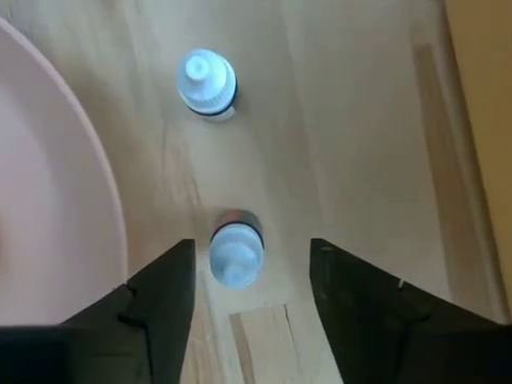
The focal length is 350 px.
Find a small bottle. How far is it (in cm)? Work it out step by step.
Pixel: (237, 245)
Opposite edges: (209, 249), (264, 249)
Size in pixels = 264 - 209 = 55 px
Real size ≈ 1.7 cm
Depth = focal length · real size / size in pixels = 350 · 1.7 / 55 = 10.8 cm
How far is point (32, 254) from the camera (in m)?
0.138
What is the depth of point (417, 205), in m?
0.130
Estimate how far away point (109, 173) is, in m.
0.112
